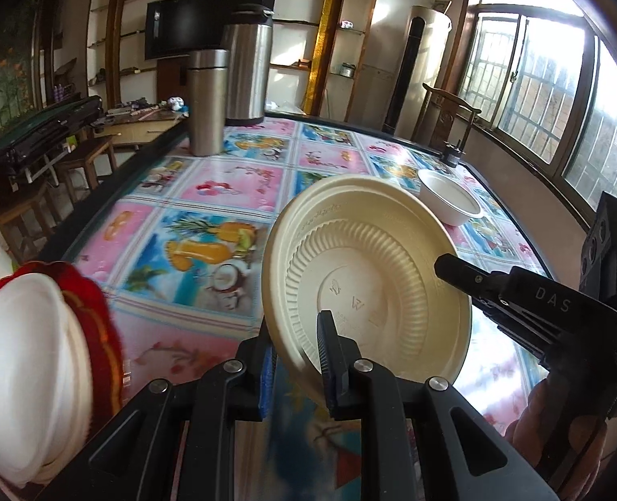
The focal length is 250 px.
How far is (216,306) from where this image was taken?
192mm

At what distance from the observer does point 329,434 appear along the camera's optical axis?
0.444 feet

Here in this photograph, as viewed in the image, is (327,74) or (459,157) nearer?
(459,157)

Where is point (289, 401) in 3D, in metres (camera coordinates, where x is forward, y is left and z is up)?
(0.149, 0.012, -0.104)

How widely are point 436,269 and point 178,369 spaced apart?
0.196m

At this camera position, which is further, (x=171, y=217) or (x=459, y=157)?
(x=459, y=157)

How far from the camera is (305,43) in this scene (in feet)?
5.561

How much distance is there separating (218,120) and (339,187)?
0.321 meters

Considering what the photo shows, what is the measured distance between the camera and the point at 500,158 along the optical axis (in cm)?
113.5

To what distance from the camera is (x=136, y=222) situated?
0.237m

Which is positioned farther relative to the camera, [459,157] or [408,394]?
[459,157]

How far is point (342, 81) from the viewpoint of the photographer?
1.900 m

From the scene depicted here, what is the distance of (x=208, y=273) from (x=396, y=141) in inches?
25.81

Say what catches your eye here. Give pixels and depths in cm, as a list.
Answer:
- counter [228,190]: 31.3 cm
- red-rimmed plate [94,311]: 11.8 cm
- cream plate [369,280]: 17.2 cm

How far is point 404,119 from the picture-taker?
177.2 centimetres

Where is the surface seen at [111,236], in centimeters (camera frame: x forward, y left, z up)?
(21.3, 21.9, 1.7)

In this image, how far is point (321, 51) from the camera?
5.596ft

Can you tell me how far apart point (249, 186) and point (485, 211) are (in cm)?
48.9
